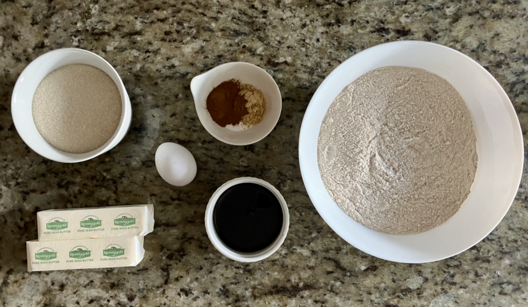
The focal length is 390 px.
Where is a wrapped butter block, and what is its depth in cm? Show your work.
Location: (84, 253)
Edges: (28, 256), (144, 250)
Apparent size = sqrt((144 - 28)**2 + (256 - 250)**2) = 116 px
Real size ~ 12.5 cm
Distance from the camera = focal length * real size / apparent size = 390 * 12.5 / 116 = 42.0 cm
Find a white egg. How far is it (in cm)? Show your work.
Location: (175, 164)
Edges: (161, 145), (189, 182)
Apparent size = sqrt((189 - 161)**2 + (182 - 145)**2) = 46 px
Real size ~ 5.2 cm
Distance from the camera = focal length * real size / apparent size = 390 * 5.2 / 46 = 44.1 cm
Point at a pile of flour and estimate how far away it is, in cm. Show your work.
Location: (398, 151)
Edges: (391, 66), (404, 233)
Apparent size = sqrt((404 - 391)**2 + (233 - 66)**2) = 168 px
Real size ~ 18.5 cm
Distance from the camera = focal length * real size / apparent size = 390 * 18.5 / 168 = 42.9 cm
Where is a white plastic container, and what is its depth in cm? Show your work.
Location: (32, 84)
Edges: (11, 96), (131, 111)
Apparent size = sqrt((131 - 11)**2 + (111 - 96)**2) = 121 px
Real size ~ 12.9 cm
Distance from the camera = focal length * real size / apparent size = 390 * 12.9 / 121 = 41.6 cm
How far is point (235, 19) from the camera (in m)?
0.46
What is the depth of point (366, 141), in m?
0.43
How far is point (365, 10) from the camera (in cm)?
45.5
